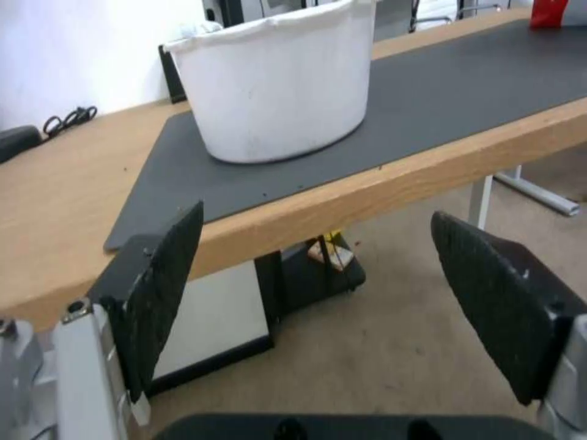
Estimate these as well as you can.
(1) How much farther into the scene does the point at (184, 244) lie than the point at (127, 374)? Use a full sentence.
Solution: The point at (184, 244) is more remote from the camera than the point at (127, 374) by 3.3 centimeters.
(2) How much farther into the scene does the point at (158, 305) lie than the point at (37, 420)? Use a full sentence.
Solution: The point at (158, 305) is more remote from the camera than the point at (37, 420) by 2.3 centimeters.
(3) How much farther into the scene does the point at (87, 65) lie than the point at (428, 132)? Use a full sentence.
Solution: The point at (87, 65) is more remote from the camera than the point at (428, 132) by 44.9 centimeters.
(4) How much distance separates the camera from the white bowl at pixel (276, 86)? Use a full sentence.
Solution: From the lens, the white bowl at pixel (276, 86) is about 24.6 centimeters away.
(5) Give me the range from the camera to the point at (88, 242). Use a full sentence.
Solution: The distance between the camera and the point at (88, 242) comes out to 24.3 centimeters.
